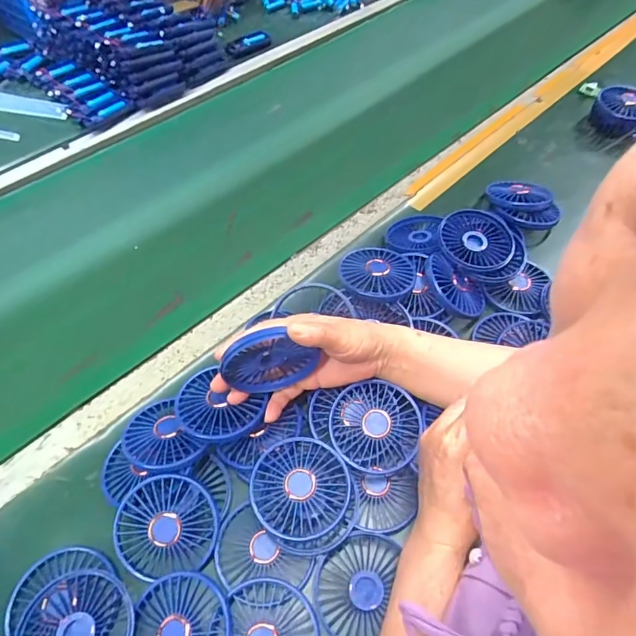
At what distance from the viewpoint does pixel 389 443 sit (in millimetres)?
453

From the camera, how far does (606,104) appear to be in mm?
751

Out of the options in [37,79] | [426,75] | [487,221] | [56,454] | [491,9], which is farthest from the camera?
[491,9]

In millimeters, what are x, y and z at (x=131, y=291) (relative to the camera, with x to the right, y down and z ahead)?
(-245, -35, 631)

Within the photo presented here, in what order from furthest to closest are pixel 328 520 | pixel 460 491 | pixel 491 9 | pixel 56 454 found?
pixel 491 9, pixel 56 454, pixel 328 520, pixel 460 491

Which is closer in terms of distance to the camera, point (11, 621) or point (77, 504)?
point (11, 621)

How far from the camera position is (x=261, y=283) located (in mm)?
585

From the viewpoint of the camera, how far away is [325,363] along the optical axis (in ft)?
1.478

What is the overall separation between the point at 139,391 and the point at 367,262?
283mm

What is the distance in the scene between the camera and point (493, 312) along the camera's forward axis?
56.2cm

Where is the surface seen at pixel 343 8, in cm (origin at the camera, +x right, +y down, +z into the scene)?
(5.5, -65.8, 102.1)

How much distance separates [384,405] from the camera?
0.468 m

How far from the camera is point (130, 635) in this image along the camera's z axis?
1.242 feet

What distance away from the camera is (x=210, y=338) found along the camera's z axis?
0.544 m

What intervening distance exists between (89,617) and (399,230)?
52.0 centimetres

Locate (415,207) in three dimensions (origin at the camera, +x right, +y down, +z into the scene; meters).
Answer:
(0.136, -0.154, 0.666)

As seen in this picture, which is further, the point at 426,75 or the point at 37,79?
the point at 426,75

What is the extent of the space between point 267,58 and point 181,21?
16.1 centimetres

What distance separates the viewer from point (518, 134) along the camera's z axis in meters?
0.768

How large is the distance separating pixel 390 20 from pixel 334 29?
13.2cm

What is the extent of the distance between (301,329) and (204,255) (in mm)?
329

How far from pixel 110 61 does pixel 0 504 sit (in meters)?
0.663
